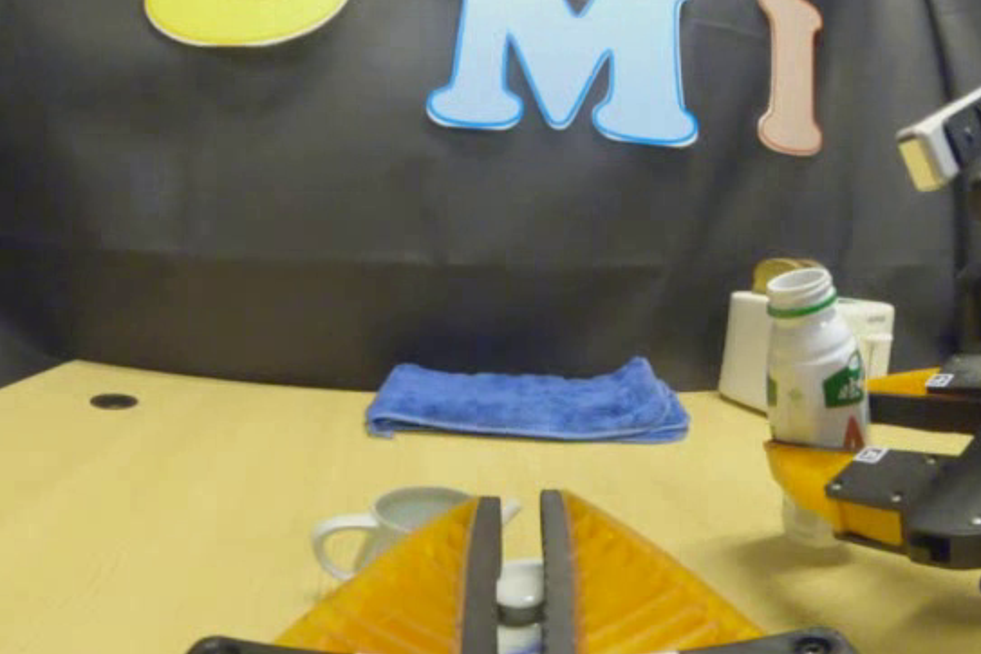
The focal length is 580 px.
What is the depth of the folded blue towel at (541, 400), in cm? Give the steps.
Real size ≈ 35.3 cm
Edge pixels: (374, 400), (678, 400)
Apparent size = 678 - 374 = 304 px
Depth = focal length × real size / apparent size = 580 × 35.3 / 304 = 67.3 cm
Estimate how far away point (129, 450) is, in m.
0.44
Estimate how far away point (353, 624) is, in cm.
7.9
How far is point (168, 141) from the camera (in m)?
0.64
